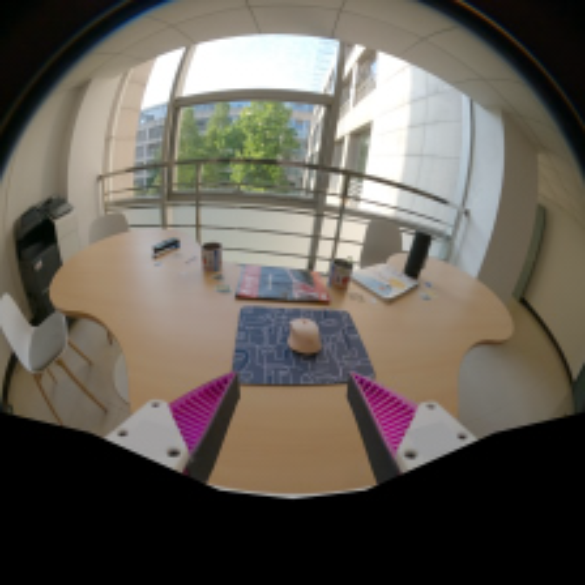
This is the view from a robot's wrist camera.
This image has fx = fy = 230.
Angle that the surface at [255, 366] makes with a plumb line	90°
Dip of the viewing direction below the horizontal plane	32°
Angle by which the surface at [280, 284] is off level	1°
